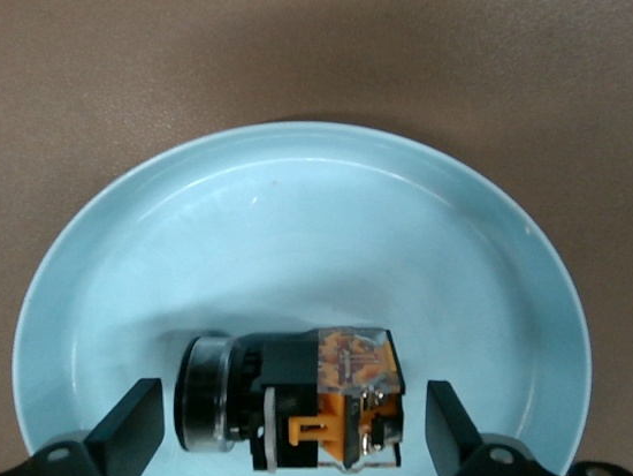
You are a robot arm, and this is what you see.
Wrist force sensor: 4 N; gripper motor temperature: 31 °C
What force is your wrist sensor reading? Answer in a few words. 4 N
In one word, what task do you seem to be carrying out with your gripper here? Grasping
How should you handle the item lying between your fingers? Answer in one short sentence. Grip it gently by its solid body and avoid pressing on the exposed metal terminals.
Of the spot at pixel <434, 274> and the orange switch near <296, 398>, which has the smaller depth? Tell me briefly. the orange switch near <296, 398>
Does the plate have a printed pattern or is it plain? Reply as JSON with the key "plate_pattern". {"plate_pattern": "plain"}
what is distance of the light blue plate near <296, 206> to the camera
Tell me briefly. Estimated at 5.4 in.
